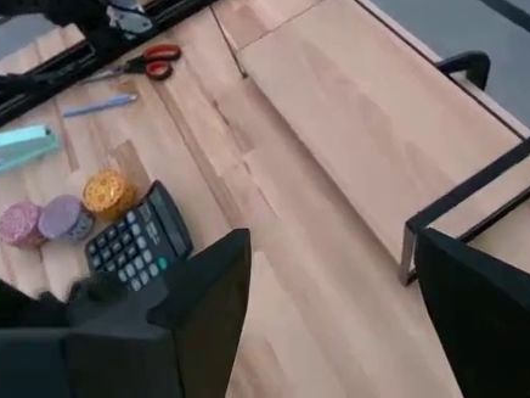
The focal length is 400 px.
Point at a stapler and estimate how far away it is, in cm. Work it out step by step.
Pixel: (12, 147)
Edge pixels: (8, 132), (19, 165)
Size in the image = sqrt((19 - 8)^2 + (165 - 132)^2) = 35 px
Physical size ≈ 5.7 cm
Depth = focal length * physical size / size in the image = 400 * 5.7 / 35 = 65.1 cm
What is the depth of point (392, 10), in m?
1.843
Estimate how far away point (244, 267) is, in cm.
9.5
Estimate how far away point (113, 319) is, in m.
0.060
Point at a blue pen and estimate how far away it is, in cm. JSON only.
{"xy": [123, 99], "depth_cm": 65.9}
